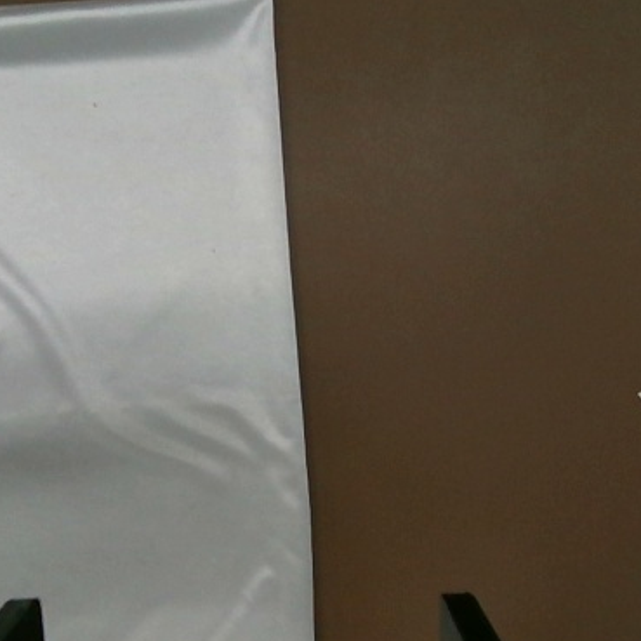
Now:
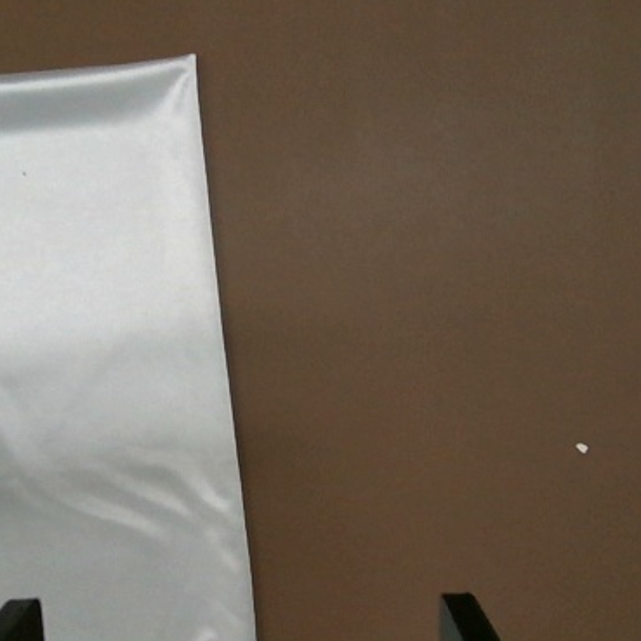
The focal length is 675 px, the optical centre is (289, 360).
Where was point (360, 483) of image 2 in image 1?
[422, 426]
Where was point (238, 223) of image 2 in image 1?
[310, 160]
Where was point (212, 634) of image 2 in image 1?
[270, 572]
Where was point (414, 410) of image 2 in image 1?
[479, 354]
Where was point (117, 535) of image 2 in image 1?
[179, 472]
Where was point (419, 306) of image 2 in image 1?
[489, 249]
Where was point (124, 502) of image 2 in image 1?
[187, 440]
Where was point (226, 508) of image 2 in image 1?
[288, 447]
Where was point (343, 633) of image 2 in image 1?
[398, 573]
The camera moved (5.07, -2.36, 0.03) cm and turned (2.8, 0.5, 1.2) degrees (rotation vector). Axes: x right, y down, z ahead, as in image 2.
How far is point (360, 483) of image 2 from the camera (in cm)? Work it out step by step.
Same point in image 1: (422, 426)
Lens distortion: small
With the camera's turn undone = (422, 426) rotated by (-2.8, -0.5, -1.2) degrees = (418, 457)
Disparity in x = 418 - 360 = 58 px
Pixels from centre = 418 - 289 = 129 px
Depth = (focal length × move right - pixels from centre × move ahead) / disparity = (675 × 5.07 - 129 × 0.03) / 58 = (3422.25 - 3.87) / 58 = 3418.38 / 58 = 58.9 cm
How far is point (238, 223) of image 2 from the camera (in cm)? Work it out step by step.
Same point in image 1: (310, 160)
Lens distortion: small
With the camera's turn undone = (310, 160) rotated by (-2.8, -0.5, -1.2) degrees = (300, 195)
Disparity in x = 300 - 238 = 62 px
Pixels from centre = 300 - 289 = 11 px
Depth = (focal length × move right - pixels from centre × move ahead) / disparity = (675 × 5.07 - 11 × 0.03) / 62 = (3422.25 - 0.33) / 62 = 3421.92 / 62 = 55.2 cm
